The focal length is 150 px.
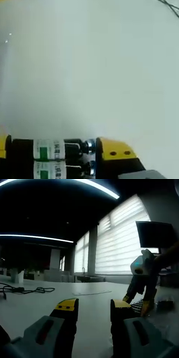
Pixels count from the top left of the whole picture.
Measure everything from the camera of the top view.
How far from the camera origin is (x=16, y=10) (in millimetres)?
205

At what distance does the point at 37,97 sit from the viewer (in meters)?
0.145

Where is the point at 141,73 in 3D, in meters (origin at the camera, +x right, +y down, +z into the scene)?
(0.073, -0.020, 0.196)

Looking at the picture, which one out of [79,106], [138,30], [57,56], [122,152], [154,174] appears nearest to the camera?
[154,174]

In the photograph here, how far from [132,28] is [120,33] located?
38mm

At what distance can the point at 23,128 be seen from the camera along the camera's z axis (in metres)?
0.126

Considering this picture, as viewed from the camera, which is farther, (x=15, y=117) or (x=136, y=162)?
(x=15, y=117)

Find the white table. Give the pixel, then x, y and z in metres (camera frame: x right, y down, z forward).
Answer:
[106, 56], at (0.024, -0.043, 0.195)

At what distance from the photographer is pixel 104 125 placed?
148 mm

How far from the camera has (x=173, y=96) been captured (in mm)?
191

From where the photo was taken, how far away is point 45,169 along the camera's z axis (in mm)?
99

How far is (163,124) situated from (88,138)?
97 mm

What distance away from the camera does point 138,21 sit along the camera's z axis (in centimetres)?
26.5

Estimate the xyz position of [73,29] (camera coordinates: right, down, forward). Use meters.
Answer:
(-0.022, -0.091, 0.208)

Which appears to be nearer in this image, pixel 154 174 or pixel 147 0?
pixel 154 174

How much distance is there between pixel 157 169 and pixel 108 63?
14.5cm

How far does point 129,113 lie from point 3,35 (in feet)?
0.645

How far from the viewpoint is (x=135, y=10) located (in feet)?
0.947
